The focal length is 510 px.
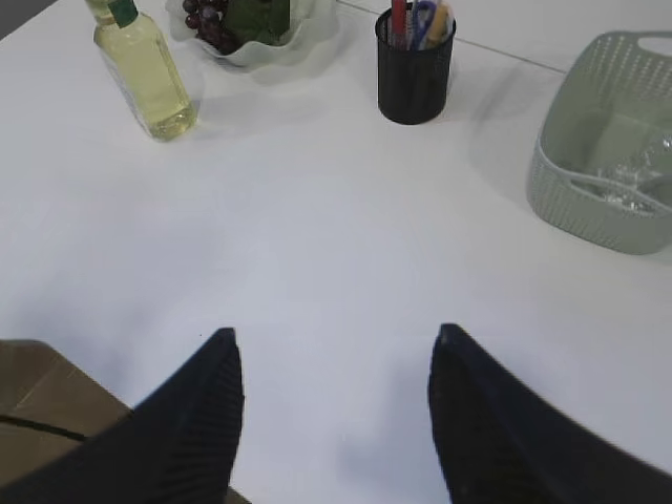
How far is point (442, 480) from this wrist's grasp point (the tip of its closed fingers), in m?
0.321

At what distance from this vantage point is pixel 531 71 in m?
0.617

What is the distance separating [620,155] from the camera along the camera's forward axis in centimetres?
53.6

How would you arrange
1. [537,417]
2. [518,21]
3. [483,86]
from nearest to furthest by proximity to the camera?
[537,417]
[483,86]
[518,21]

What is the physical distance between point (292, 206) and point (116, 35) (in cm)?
23.7

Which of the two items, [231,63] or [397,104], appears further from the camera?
[231,63]

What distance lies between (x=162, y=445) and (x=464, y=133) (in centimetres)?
54.6

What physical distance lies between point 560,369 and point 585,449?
15.42 inches

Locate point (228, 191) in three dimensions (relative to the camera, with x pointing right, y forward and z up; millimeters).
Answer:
(-120, 561, 44)

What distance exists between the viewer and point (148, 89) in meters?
0.550

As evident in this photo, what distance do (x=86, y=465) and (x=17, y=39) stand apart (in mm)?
872

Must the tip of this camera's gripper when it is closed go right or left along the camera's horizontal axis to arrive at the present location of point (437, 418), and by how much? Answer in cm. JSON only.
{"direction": "right", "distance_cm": 2.3}

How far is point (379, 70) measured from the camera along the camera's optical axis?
1.804 ft

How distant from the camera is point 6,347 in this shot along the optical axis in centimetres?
47.4

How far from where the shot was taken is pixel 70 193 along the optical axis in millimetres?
583

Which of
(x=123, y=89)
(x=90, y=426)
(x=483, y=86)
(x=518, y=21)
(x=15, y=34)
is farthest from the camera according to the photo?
(x=15, y=34)

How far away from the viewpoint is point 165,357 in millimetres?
463

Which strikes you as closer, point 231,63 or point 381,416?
point 381,416

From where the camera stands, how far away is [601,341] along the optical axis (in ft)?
1.424

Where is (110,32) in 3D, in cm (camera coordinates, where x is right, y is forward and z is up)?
(-21.9, 50.2, 19.3)

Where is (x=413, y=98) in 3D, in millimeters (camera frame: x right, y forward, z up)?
(80, 553, 144)

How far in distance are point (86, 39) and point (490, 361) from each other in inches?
31.65

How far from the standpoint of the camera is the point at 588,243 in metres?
0.486

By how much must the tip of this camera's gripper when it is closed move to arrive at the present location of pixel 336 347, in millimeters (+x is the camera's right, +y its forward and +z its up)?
(0, 332, -75)

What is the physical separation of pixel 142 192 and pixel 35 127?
0.645 ft

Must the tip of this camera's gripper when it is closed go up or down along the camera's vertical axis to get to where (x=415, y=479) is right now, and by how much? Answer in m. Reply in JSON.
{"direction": "down", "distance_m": 0.160}

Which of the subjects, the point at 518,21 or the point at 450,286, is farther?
the point at 518,21
